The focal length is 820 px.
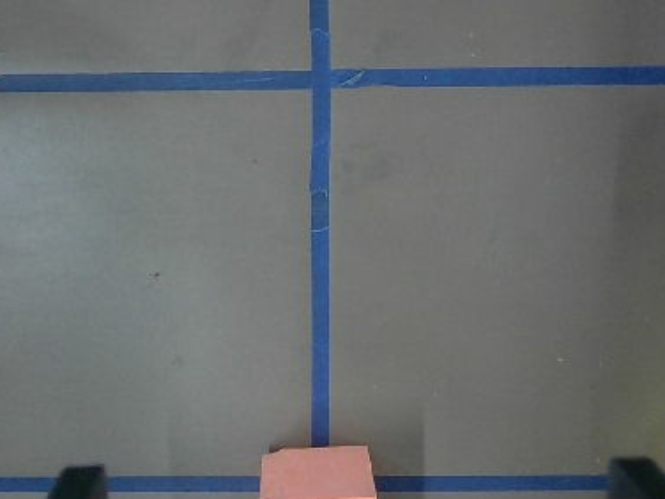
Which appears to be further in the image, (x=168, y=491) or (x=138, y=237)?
(x=168, y=491)

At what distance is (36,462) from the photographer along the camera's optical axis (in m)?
0.492

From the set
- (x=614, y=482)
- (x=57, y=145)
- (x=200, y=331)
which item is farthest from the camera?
(x=200, y=331)

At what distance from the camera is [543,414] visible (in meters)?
0.495

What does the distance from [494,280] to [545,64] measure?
4.84 inches

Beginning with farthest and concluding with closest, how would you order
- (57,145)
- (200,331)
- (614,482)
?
(200,331), (57,145), (614,482)

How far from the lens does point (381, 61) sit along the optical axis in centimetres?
44.1

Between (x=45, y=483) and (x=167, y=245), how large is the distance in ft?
0.544

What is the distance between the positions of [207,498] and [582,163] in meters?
0.291

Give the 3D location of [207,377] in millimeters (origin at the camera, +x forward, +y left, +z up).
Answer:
(482, 73, -74)

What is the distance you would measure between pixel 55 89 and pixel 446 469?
0.314 metres

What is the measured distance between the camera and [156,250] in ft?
1.518

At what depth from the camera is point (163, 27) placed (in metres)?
0.432

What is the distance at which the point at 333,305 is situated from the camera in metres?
0.474

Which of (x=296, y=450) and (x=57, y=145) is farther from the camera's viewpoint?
(x=296, y=450)

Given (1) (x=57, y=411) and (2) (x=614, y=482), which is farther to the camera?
(1) (x=57, y=411)

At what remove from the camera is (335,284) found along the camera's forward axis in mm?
471

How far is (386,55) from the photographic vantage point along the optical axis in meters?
0.440

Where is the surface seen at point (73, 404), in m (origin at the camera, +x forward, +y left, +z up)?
(0.484, 0.152, -0.091)

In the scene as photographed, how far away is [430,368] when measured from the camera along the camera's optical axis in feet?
1.593

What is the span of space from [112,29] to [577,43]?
251mm

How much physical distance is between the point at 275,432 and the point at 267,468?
2.6cm

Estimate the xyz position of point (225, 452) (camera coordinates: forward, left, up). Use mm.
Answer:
(494, 63, -119)
